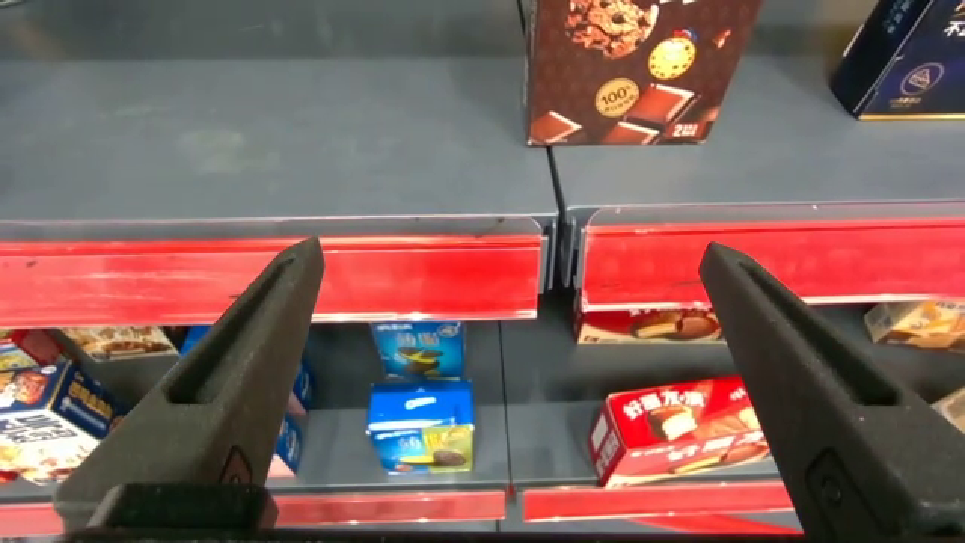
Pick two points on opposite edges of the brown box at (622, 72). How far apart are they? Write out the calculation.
Real size ≈ 9.0 cm
Edges: (528, 72), (733, 72)
Size in the image = 733 − 528 = 205 px
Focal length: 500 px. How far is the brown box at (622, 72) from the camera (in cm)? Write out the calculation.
Distance from the camera = focal length × real size ÷ size in the image = 500 × 9.0 ÷ 205 = 22.0 cm
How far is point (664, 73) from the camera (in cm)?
21.6
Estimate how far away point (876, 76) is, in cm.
24.6
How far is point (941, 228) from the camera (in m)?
0.221
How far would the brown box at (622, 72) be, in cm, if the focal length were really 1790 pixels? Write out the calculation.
Distance from the camera = focal length × real size ÷ size in the image = 1790 × 9.0 ÷ 205 = 78.6 cm
